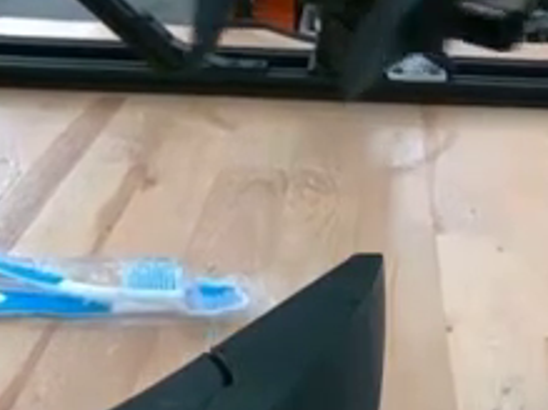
(1) Depth difference? the spot at x=156, y=173 vs. the spot at x=399, y=303.
Solution: 13.8 cm, approximately.
(2) does the spot at x=316, y=293 sit further than 15 cm away from the lens
Solution: nope
(3) depth from camera for the spot at x=13, y=126
Solution: 62.7 cm or so.
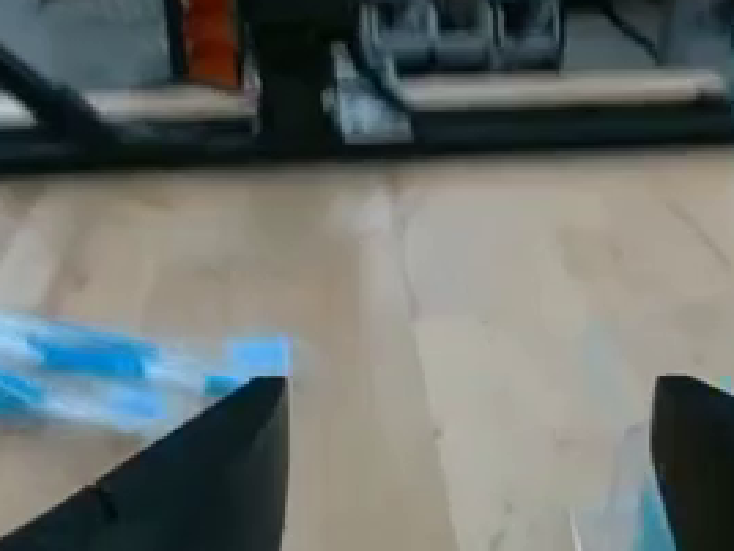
(4) Depth difference? the spot at x=519, y=116 vs. the spot at x=617, y=248.
Solution: 14.3 cm, approximately.
(5) does the spot at x=264, y=270 sit further than 70 cm away from the lens
Solution: nope
(6) depth from camera for the spot at x=647, y=264
Solution: 50.1 cm or so.
